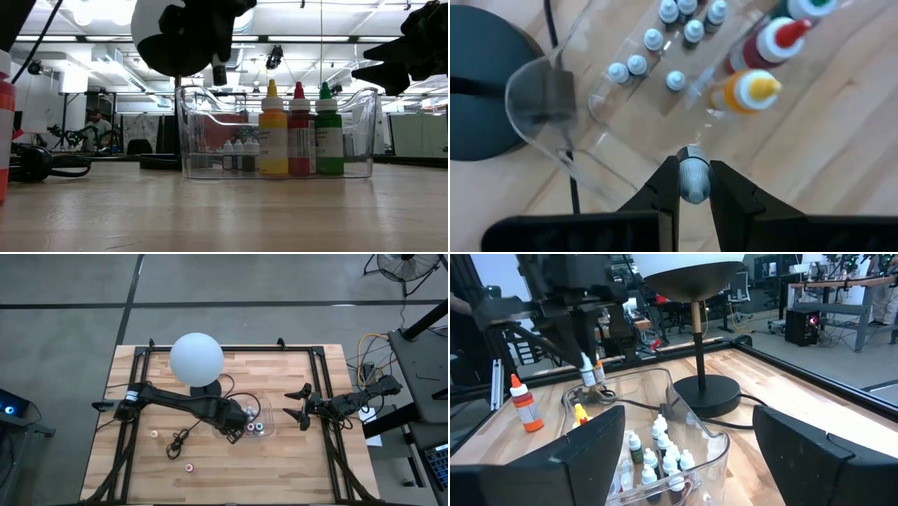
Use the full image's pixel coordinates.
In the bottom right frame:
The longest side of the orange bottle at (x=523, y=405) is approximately 12.2cm.
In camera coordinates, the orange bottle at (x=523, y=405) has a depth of 43.9cm.
